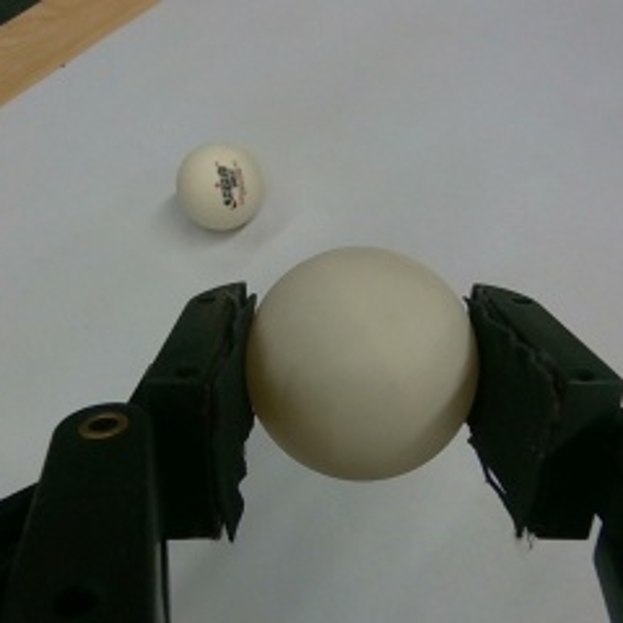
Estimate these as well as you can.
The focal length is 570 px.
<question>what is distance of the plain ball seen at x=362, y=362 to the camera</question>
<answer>about 0.085 m</answer>
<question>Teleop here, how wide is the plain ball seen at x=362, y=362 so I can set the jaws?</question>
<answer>about 0.038 m</answer>
